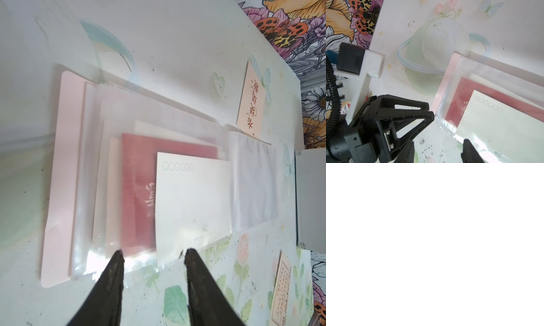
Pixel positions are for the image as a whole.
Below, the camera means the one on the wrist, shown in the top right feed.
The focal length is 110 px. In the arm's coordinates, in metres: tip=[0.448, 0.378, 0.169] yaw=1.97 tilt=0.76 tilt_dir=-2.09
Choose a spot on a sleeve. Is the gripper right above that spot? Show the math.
Sleeve: at (447, 124)
Going straight down, the gripper lands at: (474, 117)
Offset right in the image ≈ -0.061 m
Offset up in the image ≈ -0.023 m
Image right, in the arm's axes = (cos(yaw), sin(yaw)) = (cos(1.97), sin(1.97)) = (-0.389, 0.921)
Image up, in the arm's axes = (-sin(yaw), cos(yaw)) = (-0.921, -0.389)
Move = offset right * image right + offset up * image up = -0.061 * (-0.389, 0.921) + (-0.023) * (-0.921, -0.389) = (0.045, -0.047) m
New position = tip + move = (0.448, 0.378) + (0.045, -0.047) = (0.493, 0.331) m
Distance to move = sqrt(0.045^2 + (-0.047)^2) = 0.065 m
Lined up (within 0.02 m)? 0.065 >= 0.02, so no
